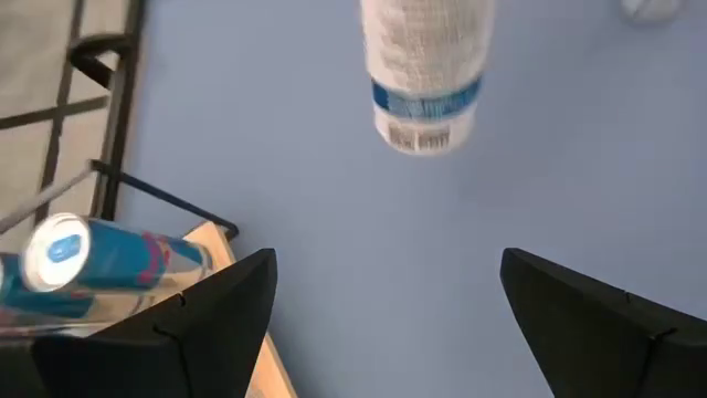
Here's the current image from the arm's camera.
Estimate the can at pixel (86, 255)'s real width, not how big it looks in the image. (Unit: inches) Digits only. 1.9
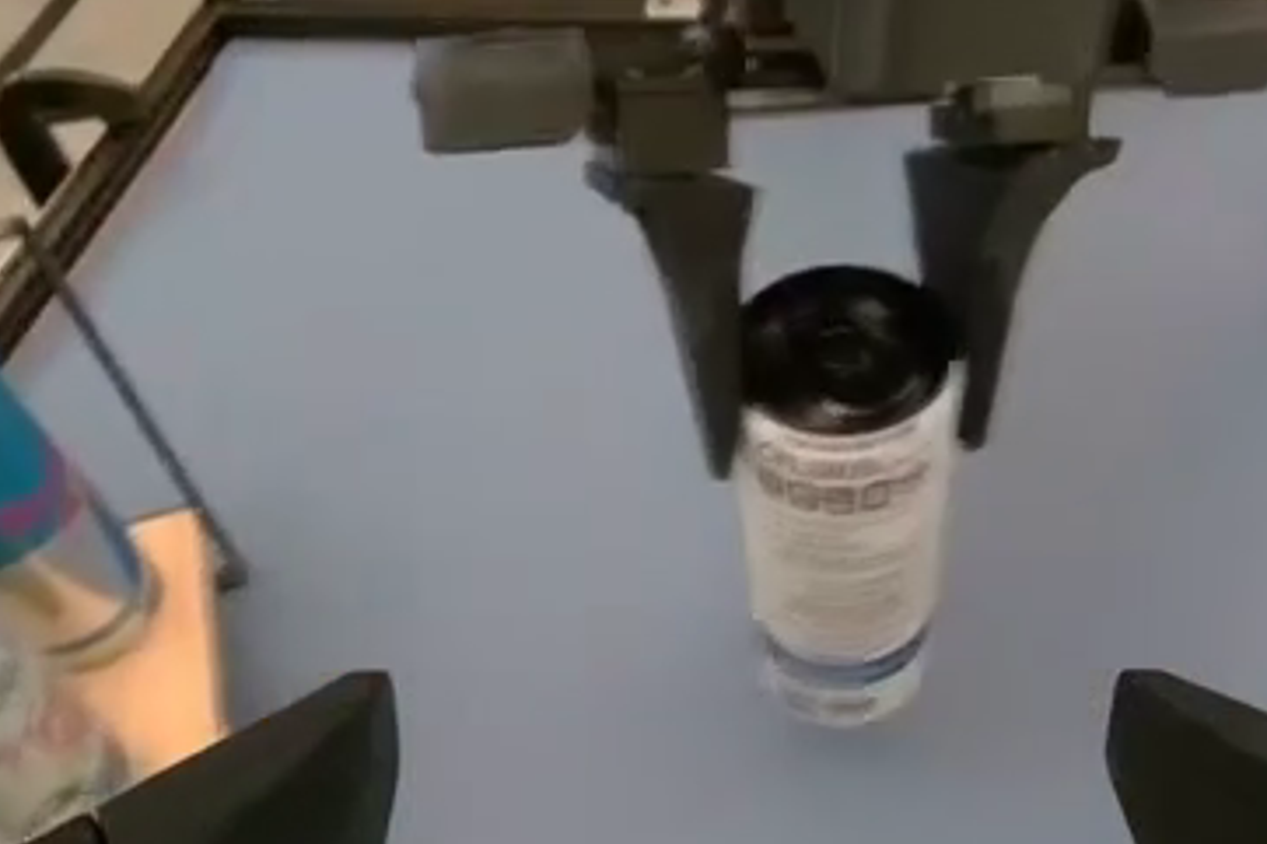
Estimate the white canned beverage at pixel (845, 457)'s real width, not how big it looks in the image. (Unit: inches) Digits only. 2.2
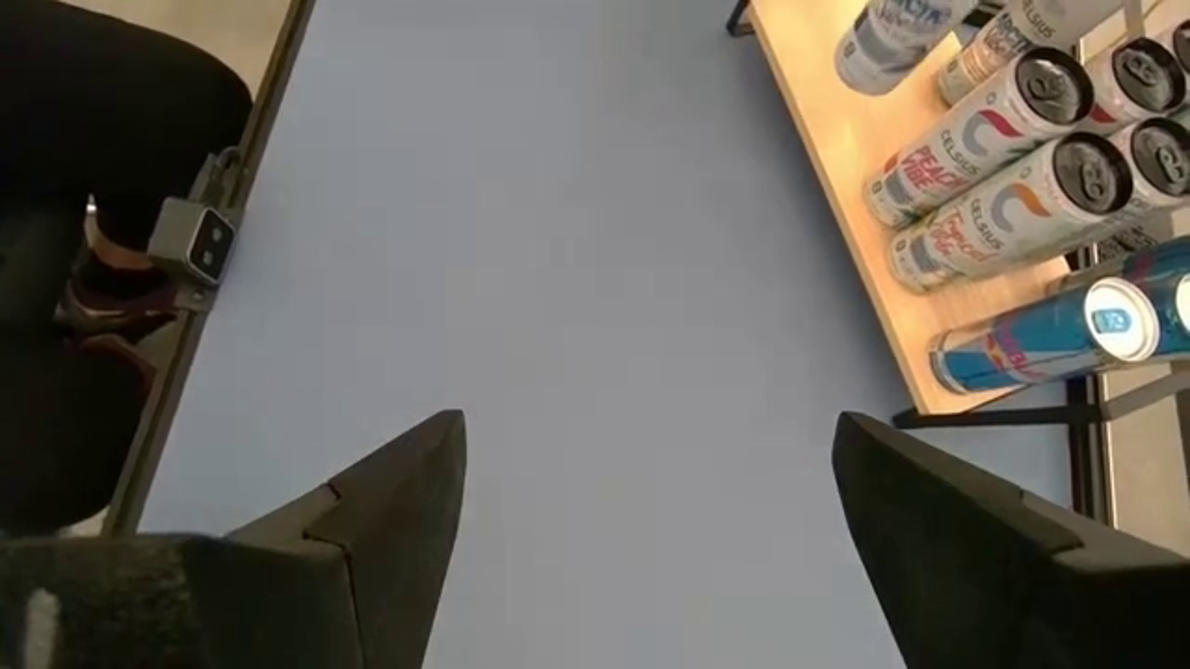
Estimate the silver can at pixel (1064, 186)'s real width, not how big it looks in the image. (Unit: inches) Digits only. 2.4
